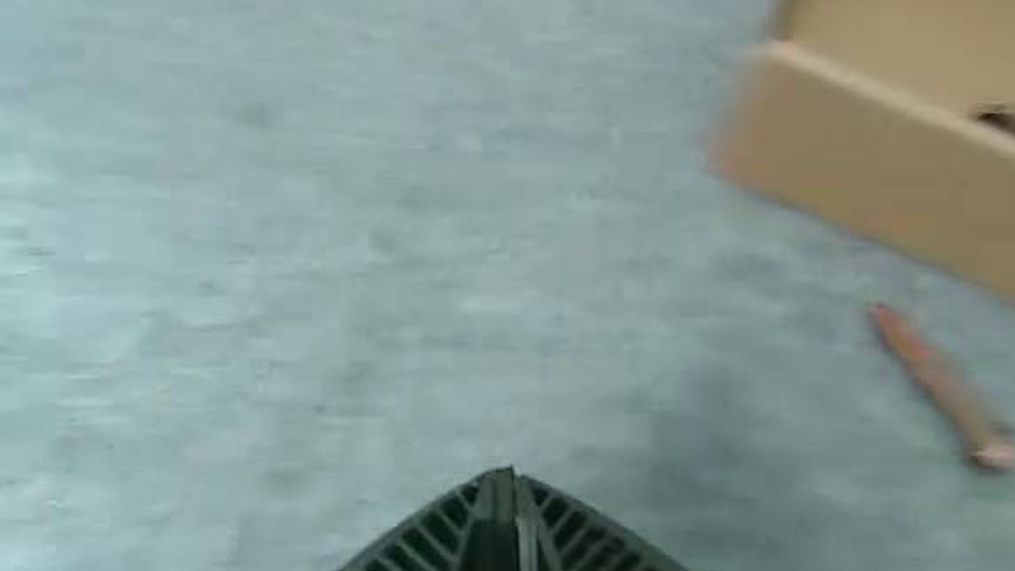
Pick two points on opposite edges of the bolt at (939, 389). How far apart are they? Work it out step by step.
Physical size ≈ 7.5 cm
Opposite edges: (869, 310), (1009, 468)
Size in the image = √((1009 - 869)² + (468 - 310)²) = 211 px
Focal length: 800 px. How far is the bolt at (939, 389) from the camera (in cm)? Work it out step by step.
Depth = focal length · physical size / size in the image = 800 · 7.5 / 211 = 28.4 cm
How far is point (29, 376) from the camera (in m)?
0.266
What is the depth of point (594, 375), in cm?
28.9
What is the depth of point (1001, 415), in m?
0.302
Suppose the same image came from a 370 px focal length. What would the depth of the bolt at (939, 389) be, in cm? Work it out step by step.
Depth = focal length · physical size / size in the image = 370 · 7.5 / 211 = 13.2 cm
